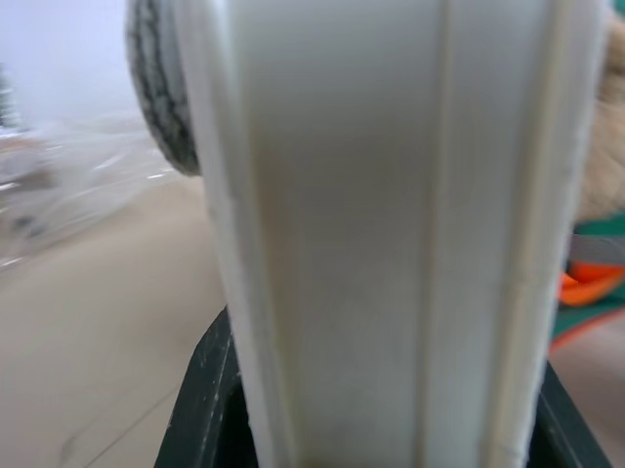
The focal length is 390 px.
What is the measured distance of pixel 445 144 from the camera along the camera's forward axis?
0.054 m

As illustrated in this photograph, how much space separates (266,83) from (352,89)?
12 millimetres

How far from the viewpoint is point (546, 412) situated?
64 millimetres

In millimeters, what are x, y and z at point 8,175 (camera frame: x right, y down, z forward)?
(-253, -50, 316)

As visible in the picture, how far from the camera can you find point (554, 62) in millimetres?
49

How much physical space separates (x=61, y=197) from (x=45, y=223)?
27 mm

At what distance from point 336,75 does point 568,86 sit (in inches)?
1.20

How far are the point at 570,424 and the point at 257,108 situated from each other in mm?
71

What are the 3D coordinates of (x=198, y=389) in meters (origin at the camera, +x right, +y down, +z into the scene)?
(-0.018, 0.025, 0.062)

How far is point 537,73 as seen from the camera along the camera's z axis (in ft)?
0.164

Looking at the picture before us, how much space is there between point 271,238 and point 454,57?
35 mm

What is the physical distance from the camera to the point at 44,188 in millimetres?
338

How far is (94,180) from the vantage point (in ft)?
1.232

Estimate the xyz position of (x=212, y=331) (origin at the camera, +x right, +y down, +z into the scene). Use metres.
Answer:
(-0.019, 0.018, 0.072)

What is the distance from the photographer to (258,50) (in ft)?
0.169

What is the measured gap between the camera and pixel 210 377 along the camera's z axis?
0.209ft

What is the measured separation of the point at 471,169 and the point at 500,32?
0.018 meters

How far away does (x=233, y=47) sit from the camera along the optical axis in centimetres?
5.1
